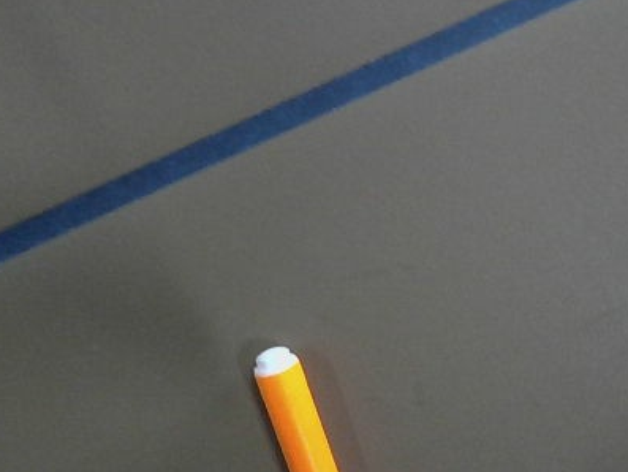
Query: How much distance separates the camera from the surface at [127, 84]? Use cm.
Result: 25.0
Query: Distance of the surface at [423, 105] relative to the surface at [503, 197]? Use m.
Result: 0.043
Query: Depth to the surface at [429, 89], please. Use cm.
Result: 25.5
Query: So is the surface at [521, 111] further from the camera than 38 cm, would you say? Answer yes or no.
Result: no
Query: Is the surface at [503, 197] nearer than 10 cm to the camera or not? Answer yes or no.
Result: no
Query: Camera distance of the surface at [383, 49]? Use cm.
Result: 25.3
